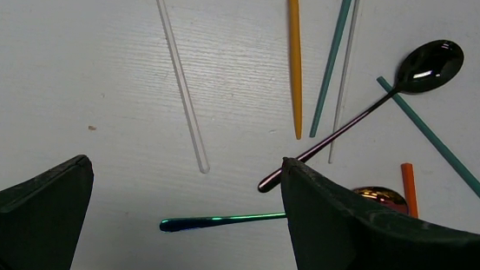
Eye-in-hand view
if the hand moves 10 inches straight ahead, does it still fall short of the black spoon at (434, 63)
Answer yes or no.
No
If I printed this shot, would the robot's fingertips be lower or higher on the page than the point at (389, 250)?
Higher
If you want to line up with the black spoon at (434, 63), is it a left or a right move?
Right
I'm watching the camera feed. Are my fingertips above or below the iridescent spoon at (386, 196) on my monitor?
Above
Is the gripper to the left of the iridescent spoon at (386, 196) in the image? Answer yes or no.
Yes
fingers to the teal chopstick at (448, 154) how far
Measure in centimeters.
28.1 centimeters
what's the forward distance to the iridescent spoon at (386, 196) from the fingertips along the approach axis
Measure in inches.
2.1 inches
